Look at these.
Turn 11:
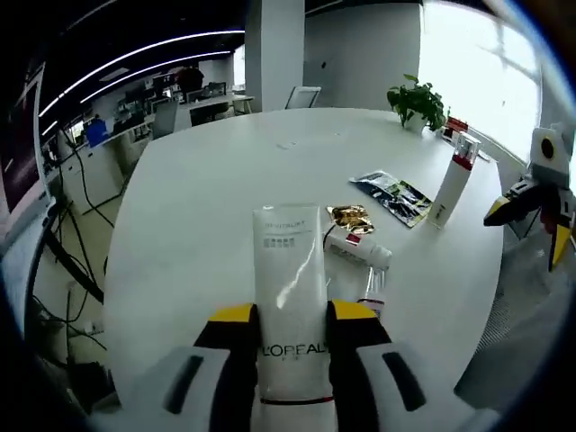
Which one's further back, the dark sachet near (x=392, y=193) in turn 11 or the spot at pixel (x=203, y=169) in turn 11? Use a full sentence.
Comparing the dark sachet near (x=392, y=193) in turn 11 with the spot at pixel (x=203, y=169) in turn 11, the object at greater depth is the spot at pixel (x=203, y=169) in turn 11.
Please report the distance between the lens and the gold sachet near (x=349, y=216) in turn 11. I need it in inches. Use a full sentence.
The gold sachet near (x=349, y=216) in turn 11 appears at a camera distance of 11.1 inches.
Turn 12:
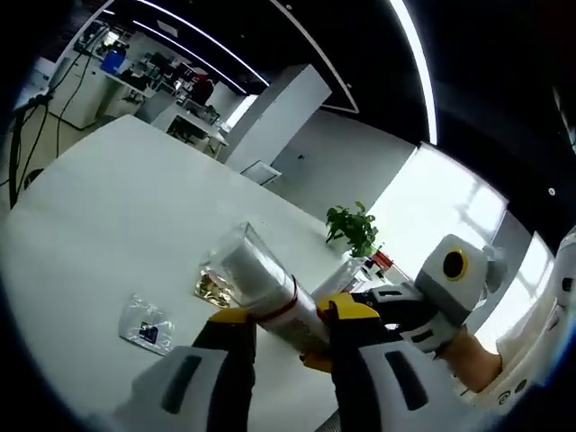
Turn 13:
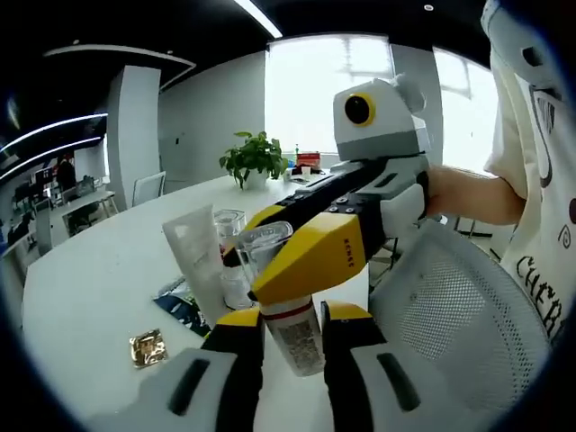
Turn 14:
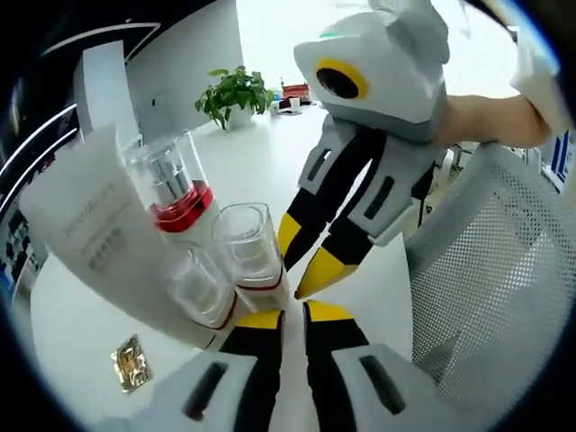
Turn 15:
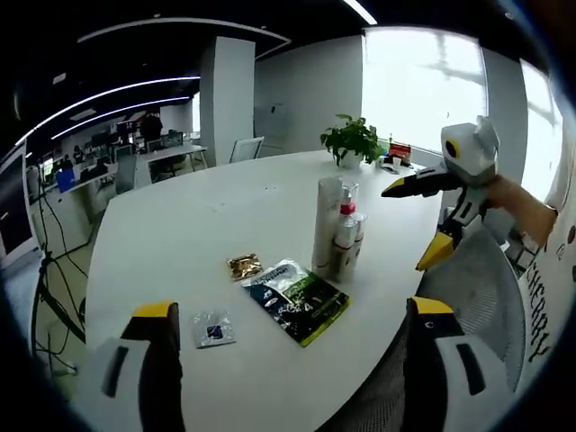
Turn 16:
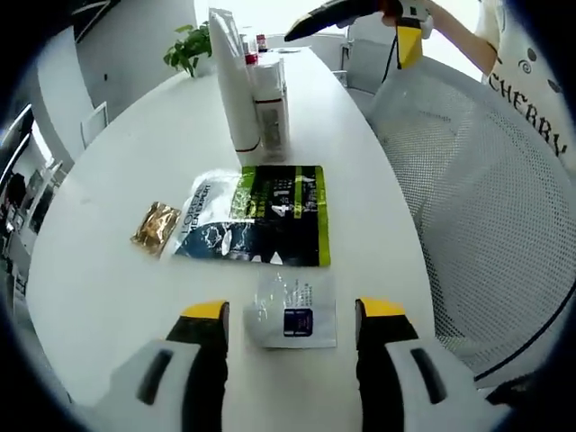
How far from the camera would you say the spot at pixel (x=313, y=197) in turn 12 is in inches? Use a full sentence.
The spot at pixel (x=313, y=197) in turn 12 lies at roughly 124.0 inches from the camera.
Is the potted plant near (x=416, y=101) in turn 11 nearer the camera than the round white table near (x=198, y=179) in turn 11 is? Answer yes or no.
no
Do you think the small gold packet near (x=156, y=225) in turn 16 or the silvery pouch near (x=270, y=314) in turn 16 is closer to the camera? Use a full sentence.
Comparing how far the small gold packet near (x=156, y=225) in turn 16 and the silvery pouch near (x=270, y=314) in turn 16 are from the camera, the nearer is the silvery pouch.
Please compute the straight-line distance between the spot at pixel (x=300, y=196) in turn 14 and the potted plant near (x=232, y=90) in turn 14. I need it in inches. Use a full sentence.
As the crow flies, the spot at pixel (x=300, y=196) in turn 14 to the potted plant near (x=232, y=90) in turn 14 is 32.3 inches.
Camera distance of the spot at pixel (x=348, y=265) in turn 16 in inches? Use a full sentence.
Measured from the camera, the spot at pixel (x=348, y=265) in turn 16 is 6.0 inches away.
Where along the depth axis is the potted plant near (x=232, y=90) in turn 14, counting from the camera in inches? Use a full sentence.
From where the picture was taken, the potted plant near (x=232, y=90) in turn 14 is about 27.0 inches away.
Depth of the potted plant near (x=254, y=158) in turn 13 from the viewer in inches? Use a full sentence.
By my estimate, the potted plant near (x=254, y=158) in turn 13 is 37.3 inches from the camera.
